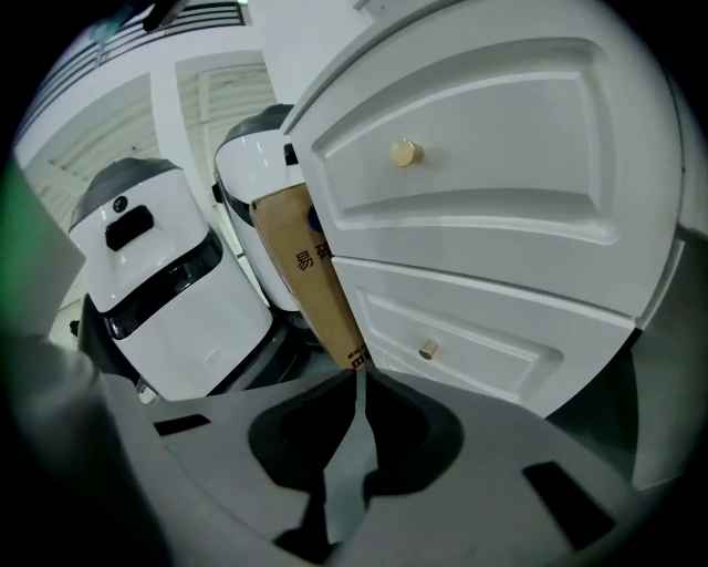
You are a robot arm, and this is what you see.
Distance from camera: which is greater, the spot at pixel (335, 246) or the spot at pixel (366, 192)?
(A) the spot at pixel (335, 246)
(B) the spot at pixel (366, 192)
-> A
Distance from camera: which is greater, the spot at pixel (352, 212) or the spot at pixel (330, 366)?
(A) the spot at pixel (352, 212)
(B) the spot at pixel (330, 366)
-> B
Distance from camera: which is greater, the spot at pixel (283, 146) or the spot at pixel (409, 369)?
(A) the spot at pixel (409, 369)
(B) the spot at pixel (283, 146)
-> B
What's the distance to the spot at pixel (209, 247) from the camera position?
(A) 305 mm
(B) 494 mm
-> B
